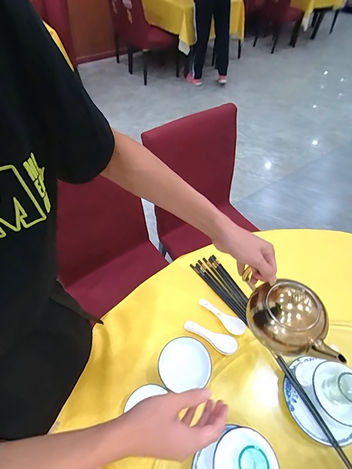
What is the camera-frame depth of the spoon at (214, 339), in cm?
63.9
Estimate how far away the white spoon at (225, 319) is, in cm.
68.4
